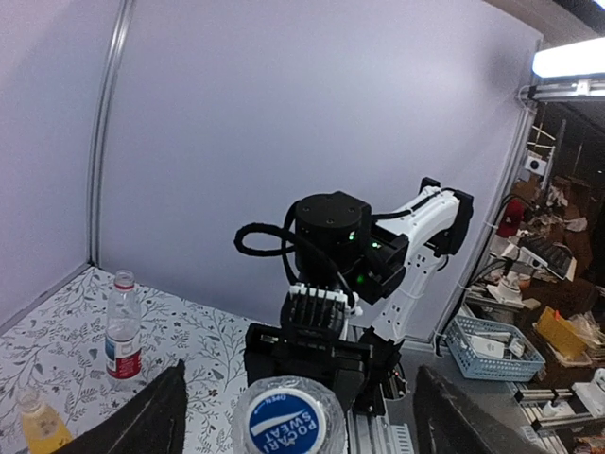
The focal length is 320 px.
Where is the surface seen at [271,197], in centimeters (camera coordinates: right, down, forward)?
(-6.5, -6.0, 75.0)

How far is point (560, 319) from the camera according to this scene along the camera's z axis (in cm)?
120.2

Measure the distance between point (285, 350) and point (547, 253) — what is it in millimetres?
737

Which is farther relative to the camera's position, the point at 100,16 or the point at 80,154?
the point at 80,154

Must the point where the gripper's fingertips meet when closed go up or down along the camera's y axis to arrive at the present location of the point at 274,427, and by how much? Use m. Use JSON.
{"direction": "down", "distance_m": 0.019}

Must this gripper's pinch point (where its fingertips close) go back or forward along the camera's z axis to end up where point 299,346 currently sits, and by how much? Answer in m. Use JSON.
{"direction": "forward", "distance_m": 0.134}

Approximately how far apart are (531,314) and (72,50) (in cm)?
231.7

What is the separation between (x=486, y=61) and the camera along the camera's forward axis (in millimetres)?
624

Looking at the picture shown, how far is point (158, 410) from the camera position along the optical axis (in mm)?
71

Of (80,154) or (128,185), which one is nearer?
(80,154)

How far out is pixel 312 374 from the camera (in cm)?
21.6

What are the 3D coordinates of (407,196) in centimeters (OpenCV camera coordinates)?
(25.6, -6.3, 73.3)

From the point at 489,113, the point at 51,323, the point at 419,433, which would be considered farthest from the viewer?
the point at 489,113

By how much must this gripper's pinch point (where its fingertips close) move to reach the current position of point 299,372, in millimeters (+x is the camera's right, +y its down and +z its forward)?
(-1, 56, 124)

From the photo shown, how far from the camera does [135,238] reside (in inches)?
31.46

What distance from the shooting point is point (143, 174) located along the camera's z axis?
748 millimetres

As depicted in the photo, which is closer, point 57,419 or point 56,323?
point 57,419

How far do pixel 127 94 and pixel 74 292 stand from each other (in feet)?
1.664

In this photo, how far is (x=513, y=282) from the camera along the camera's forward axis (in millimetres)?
1194

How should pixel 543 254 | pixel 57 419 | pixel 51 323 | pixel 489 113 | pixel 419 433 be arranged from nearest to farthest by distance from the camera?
pixel 419 433, pixel 57 419, pixel 51 323, pixel 543 254, pixel 489 113

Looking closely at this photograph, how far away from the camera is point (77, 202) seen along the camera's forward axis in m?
0.703

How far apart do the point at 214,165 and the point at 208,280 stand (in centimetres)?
30.3

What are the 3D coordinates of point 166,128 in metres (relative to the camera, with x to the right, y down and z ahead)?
(-0.320, -0.228, 0.712)

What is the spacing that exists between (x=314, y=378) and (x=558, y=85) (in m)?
0.709

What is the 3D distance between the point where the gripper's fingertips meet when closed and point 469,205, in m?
0.472

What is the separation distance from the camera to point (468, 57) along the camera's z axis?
2.054 feet

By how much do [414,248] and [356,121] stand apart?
0.398 metres
